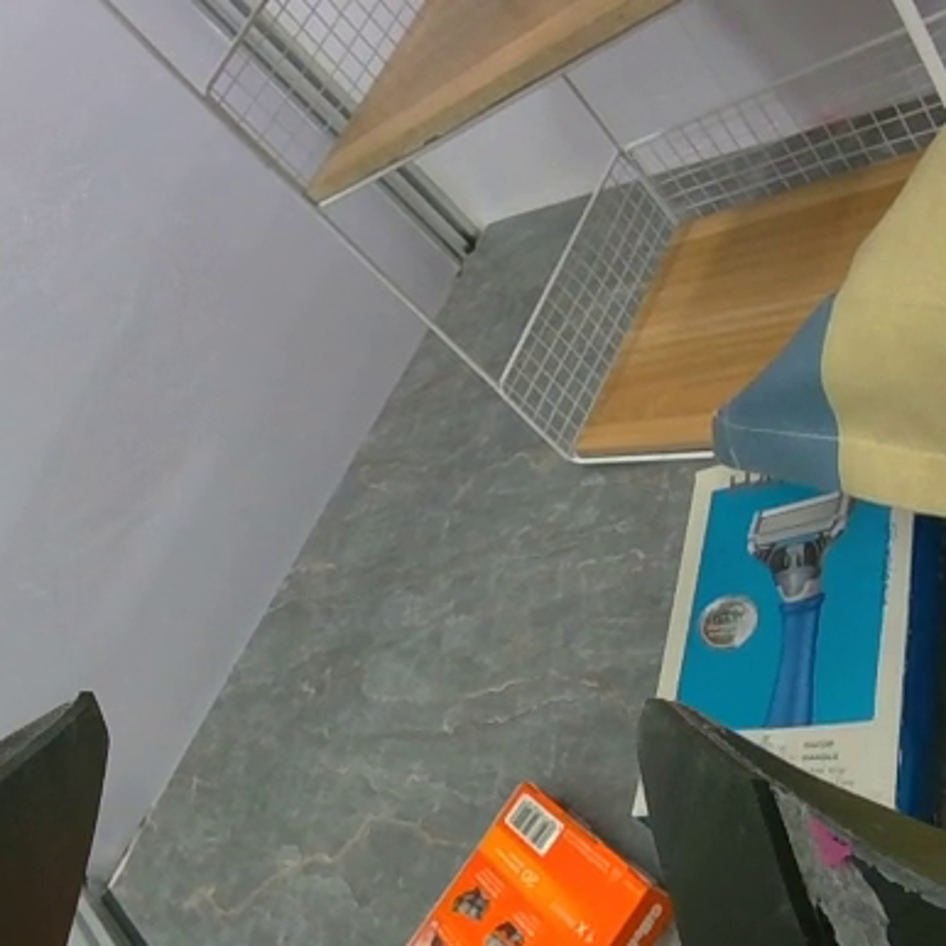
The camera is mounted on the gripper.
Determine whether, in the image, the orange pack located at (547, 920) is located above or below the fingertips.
below
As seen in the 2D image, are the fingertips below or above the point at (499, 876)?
above
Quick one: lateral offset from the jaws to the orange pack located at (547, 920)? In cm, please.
right by 7.7 centimeters
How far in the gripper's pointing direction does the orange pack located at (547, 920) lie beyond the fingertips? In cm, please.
8.7 centimeters
